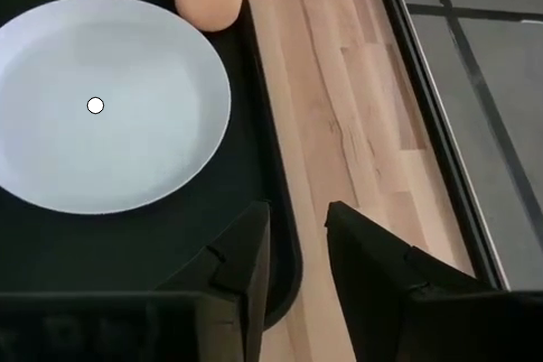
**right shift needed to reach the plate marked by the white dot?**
no

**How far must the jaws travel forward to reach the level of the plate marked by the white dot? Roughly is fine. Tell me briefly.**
Something like 29cm.

